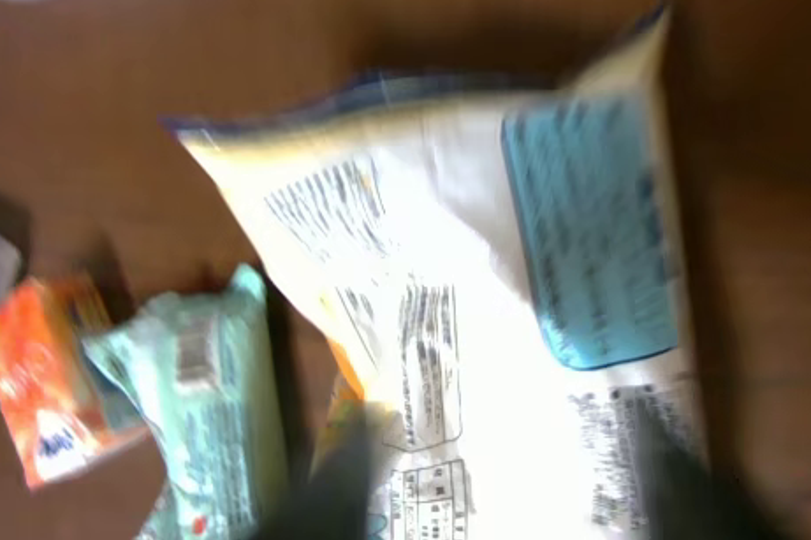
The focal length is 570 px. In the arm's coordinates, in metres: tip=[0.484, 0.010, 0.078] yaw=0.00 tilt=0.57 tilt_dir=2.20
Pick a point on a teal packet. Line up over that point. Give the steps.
Teal packet: at (187, 354)
Where the gripper would land: (543, 395)
Error right in the image ≈ -0.132 m
Error up in the image ≈ -0.005 m (measured in the arm's xy plane; from this camera angle, the point appears above the landing spot)
Image right, in the arm's axes = (cos(yaw), sin(yaw)) = (cos(0.00), sin(0.00)) = (1.000, 0.000)
Image up, in the arm's axes = (-sin(yaw), cos(yaw)) = (0.000, 1.000)
Move = error right × image right + error up × image up = -0.132 × (1.000, 0.000) + (-0.005) × (0.000, 1.000) = (-0.132, -0.005) m
Goal = tip + move = (0.484, 0.010) + (-0.132, -0.005) = (0.352, 0.005) m
Length of the move = √((-0.132)² + (-0.005)²) = 0.132 m
Already lined up (within 0.02 m)? 0.132 ≥ 0.02, so no
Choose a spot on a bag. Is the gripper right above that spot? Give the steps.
Bag: at (452, 204)
Where the gripper would land: (543, 395)
Error right in the image ≈ -0.019 m
Error up in the image ≈ 0.042 m
Image right, in the arm's axes = (cos(yaw), sin(yaw)) = (cos(0.00), sin(0.00)) = (1.000, 0.000)
Image up, in the arm's axes = (-sin(yaw), cos(yaw)) = (0.000, 1.000)
Move = error right × image right + error up × image up = -0.019 × (1.000, 0.000) + 0.042 × (0.000, 1.000) = (-0.019, 0.042) m
Goal = tip + move = (0.484, 0.010) + (-0.019, 0.042) = (0.465, 0.052) m
Length of the move = √((-0.019)² + 0.042²) = 0.046 m
Lined up (within 0.02 m)? 0.046 ≥ 0.02, so no
